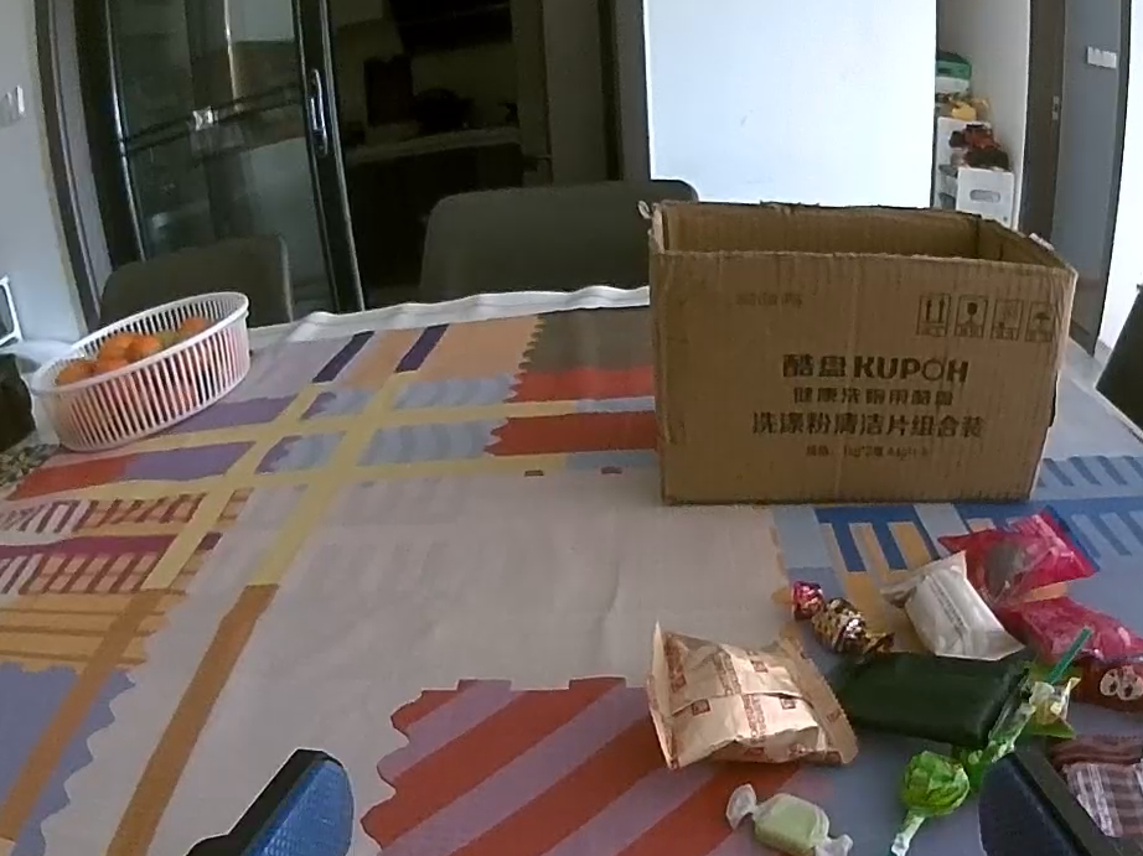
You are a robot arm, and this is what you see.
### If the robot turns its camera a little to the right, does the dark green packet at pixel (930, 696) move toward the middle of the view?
Yes

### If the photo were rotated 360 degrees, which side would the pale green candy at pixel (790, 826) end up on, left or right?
Right

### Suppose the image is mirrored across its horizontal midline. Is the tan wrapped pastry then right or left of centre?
Right

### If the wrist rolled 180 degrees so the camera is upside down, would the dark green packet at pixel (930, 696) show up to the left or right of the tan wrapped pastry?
Left

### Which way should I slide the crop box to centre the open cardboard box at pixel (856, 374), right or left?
Right

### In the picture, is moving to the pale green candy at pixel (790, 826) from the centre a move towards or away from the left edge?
Away from

